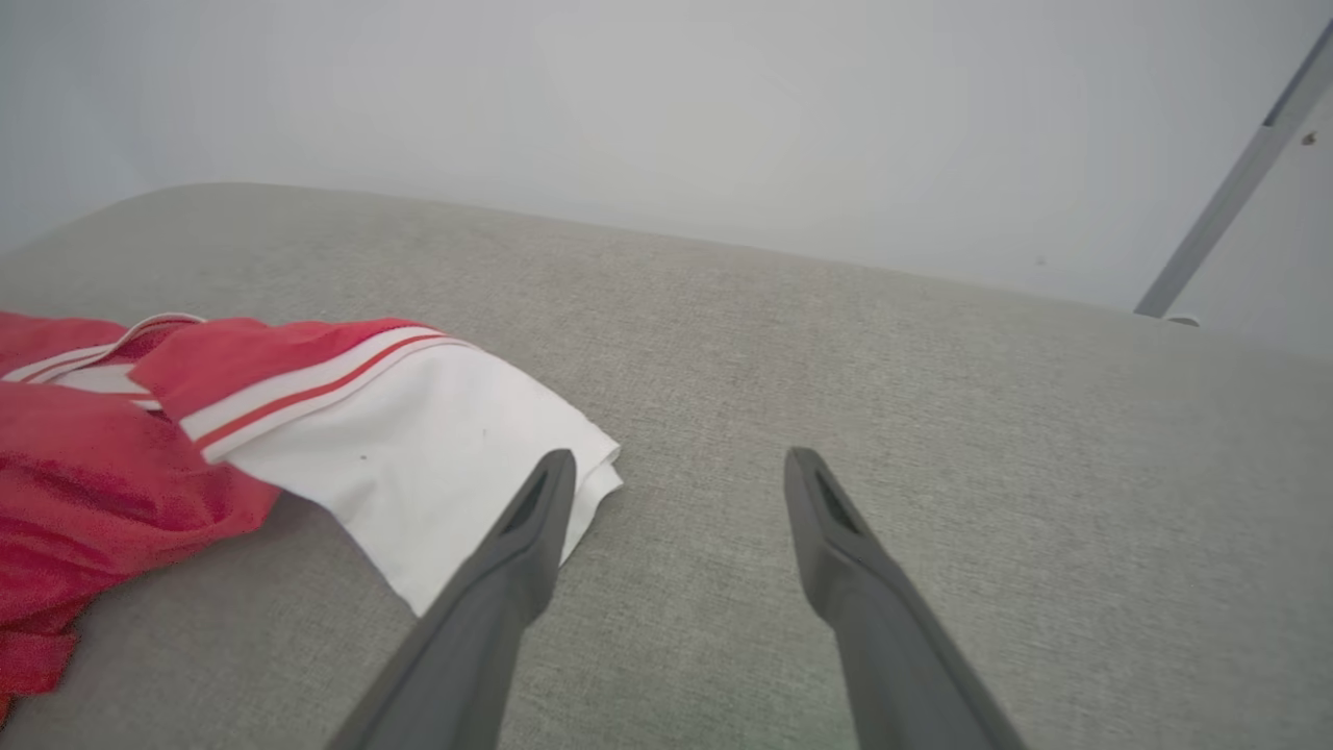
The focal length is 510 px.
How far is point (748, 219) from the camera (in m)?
0.54
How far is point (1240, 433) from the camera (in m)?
0.24
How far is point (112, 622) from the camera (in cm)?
17.3
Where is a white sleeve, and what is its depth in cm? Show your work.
Location: (413, 456)
Edges: (362, 548), (511, 365)
Size in the image = √((511 - 362)² + (548 - 365)²) = 236 px
Real size ≈ 8.5 cm
Distance from the camera = focal length · real size / size in the image = 510 · 8.5 / 236 = 18.4 cm
